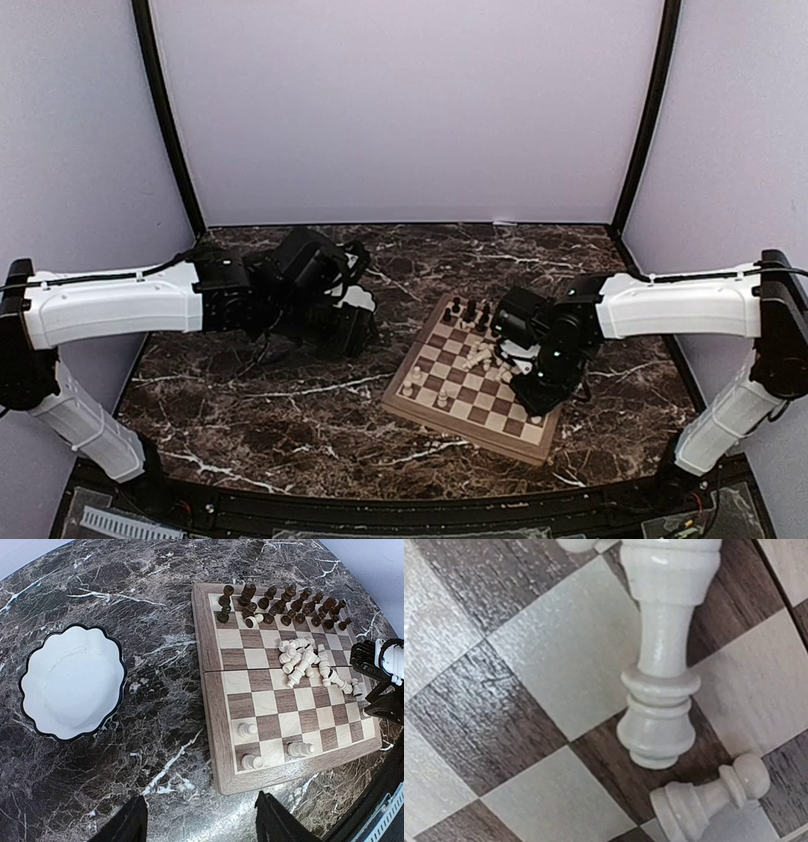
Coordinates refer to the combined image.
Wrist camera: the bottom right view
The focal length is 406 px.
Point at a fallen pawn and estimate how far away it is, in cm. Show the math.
Position in the image: (705, 808)
Endpoints: (659, 822), (768, 774)
Apparent size = sqrt((768 - 659)**2 + (822 - 774)**2) = 119 px
Actual size ~ 2.8 cm
Depth = focal length * actual size / apparent size = 406 * 2.8 / 119 = 9.6 cm
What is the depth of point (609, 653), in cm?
8.5
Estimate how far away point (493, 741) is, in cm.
9.2
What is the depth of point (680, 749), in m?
0.08
